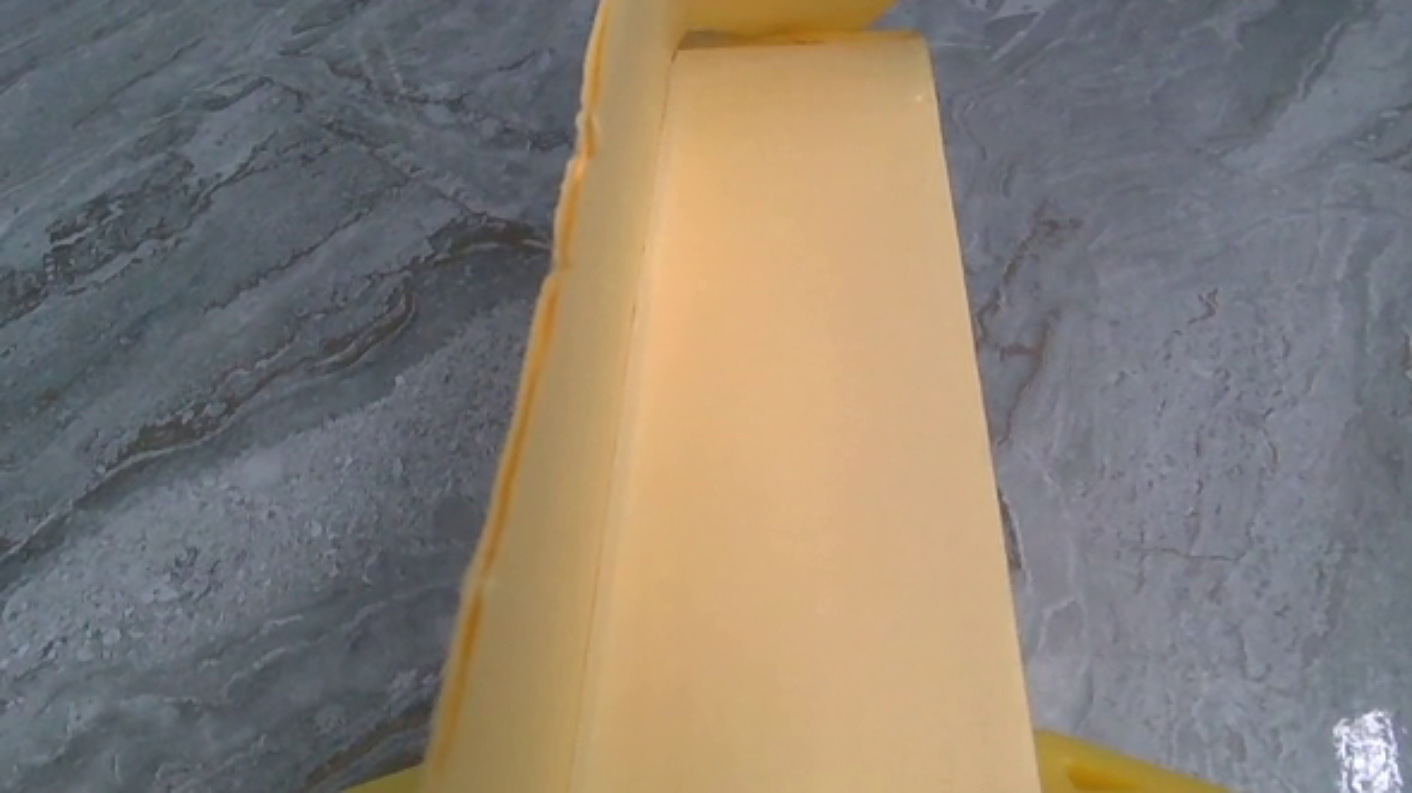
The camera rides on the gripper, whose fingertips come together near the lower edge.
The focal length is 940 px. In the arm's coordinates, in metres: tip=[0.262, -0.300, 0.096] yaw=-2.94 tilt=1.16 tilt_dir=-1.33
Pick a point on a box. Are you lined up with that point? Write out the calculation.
Box: at (768, 525)
Where the gripper would land if it went straight down: (792, 784)
Error right in the image: about 0.001 m
Error up in the image: about 0.014 m
Image right, in the arm's axes = (cos(yaw), sin(yaw)) = (cos(-2.94), sin(-2.94)) = (-0.980, -0.200)
Image up, in the arm's axes = (-sin(yaw), cos(yaw)) = (0.200, -0.980)
Move = error right * image right + error up * image up = 0.001 * (-0.980, -0.200) + 0.014 * (0.200, -0.980) = (0.002, -0.014) m
Goal = tip + move = (0.262, -0.300) + (0.002, -0.014) = (0.264, -0.314) m
Length of the move = sqrt(0.002^2 + (-0.014)^2) = 0.014 m
Lined up (within 0.02 m)? 0.014 < 0.02, so yes
